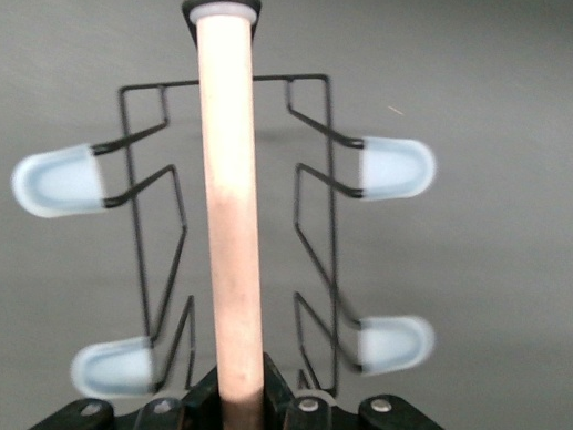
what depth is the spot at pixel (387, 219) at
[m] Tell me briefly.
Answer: The spot at pixel (387, 219) sits 0.446 meters from the camera.
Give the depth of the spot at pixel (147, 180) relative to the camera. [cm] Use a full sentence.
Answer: Seen from the camera, the spot at pixel (147, 180) lies at a depth of 40.7 centimeters.
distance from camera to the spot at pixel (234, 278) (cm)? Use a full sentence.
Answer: The spot at pixel (234, 278) lies at roughly 12.3 centimeters from the camera.
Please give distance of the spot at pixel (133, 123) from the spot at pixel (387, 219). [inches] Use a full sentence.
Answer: The straight-line distance between the spot at pixel (133, 123) and the spot at pixel (387, 219) is 10.5 inches.
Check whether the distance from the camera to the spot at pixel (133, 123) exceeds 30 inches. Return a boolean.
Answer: False
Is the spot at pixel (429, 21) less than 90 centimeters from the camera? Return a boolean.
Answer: True
